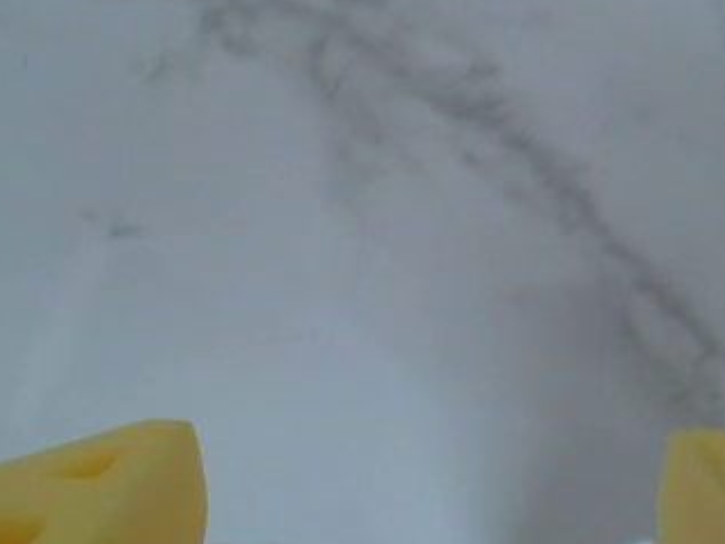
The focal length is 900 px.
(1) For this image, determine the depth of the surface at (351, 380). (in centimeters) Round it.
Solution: 20cm.
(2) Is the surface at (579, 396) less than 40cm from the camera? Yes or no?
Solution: Yes.
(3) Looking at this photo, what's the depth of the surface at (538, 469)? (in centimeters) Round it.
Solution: 21cm.
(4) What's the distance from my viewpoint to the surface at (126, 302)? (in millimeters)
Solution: 183mm.
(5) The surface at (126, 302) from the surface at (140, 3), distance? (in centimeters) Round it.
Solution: 7cm.
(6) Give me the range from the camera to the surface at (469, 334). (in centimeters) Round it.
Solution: 21cm.
